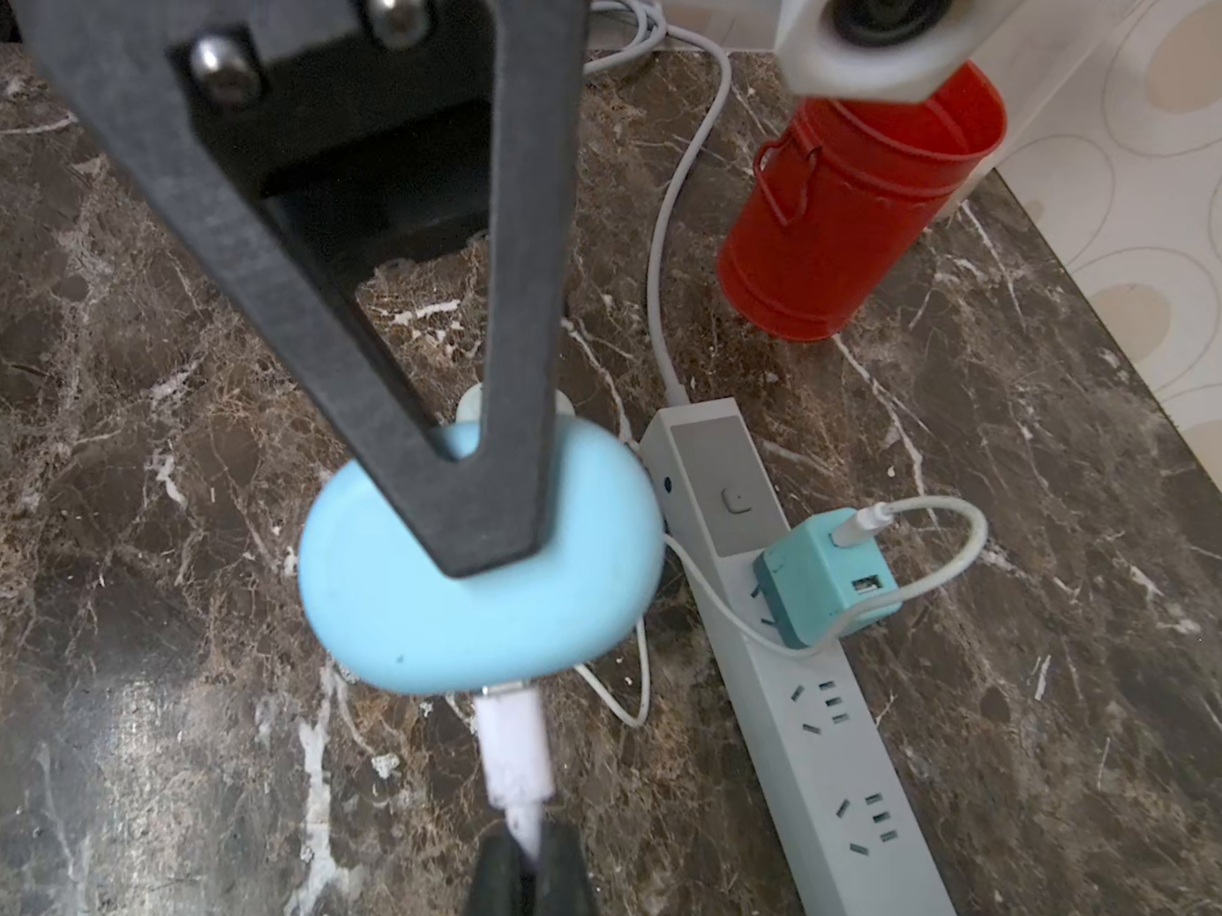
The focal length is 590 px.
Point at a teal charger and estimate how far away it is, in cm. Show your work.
Pixel: (815, 576)
Endpoints: (770, 609), (875, 539)
Size in pixels = √((875 − 770)² + (609 − 539)²) = 126 px
Real size ≈ 4.8 cm
Distance from the camera = focal length × real size / size in pixels = 590 × 4.8 / 126 = 22.5 cm
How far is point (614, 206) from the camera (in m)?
0.386
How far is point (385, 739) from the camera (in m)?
0.244
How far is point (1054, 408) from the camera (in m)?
0.374
